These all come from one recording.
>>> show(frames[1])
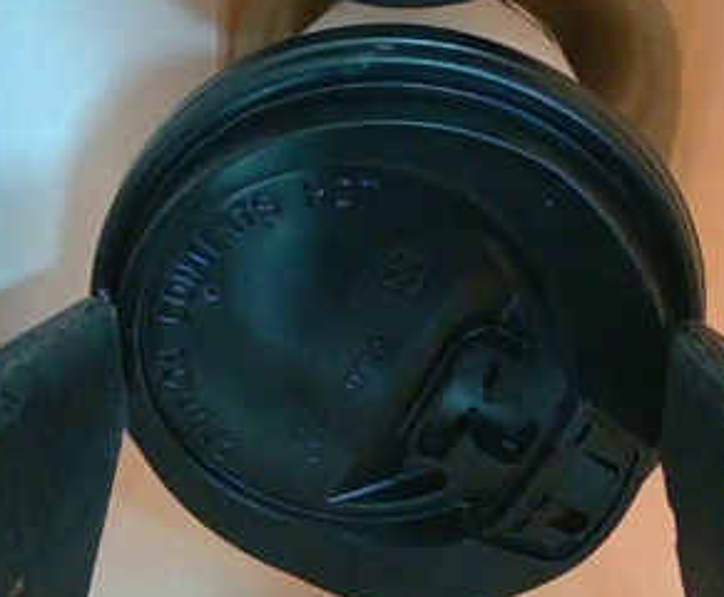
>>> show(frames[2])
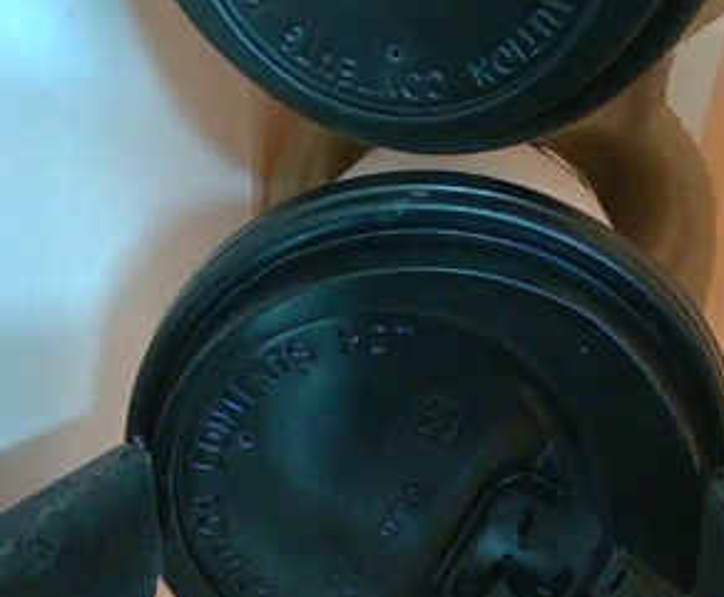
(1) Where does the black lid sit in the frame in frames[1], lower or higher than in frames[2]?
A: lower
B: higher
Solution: B
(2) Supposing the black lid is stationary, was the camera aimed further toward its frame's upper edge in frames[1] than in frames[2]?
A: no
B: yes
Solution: A
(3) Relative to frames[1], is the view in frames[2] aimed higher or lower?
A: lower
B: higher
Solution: B
